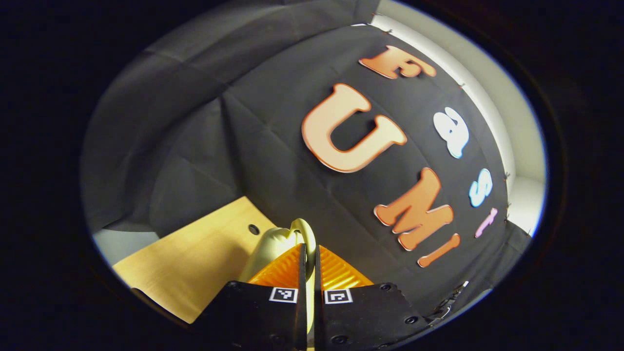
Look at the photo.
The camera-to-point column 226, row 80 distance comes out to 45.1 cm.
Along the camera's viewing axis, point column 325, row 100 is 55.0 cm out.
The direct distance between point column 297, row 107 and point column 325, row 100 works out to 12.0 cm.
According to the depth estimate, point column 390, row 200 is 59.3 cm from the camera.
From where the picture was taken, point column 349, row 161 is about 58.1 cm away.
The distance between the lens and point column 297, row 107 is 57.1 cm.
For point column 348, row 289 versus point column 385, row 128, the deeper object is point column 385, row 128.
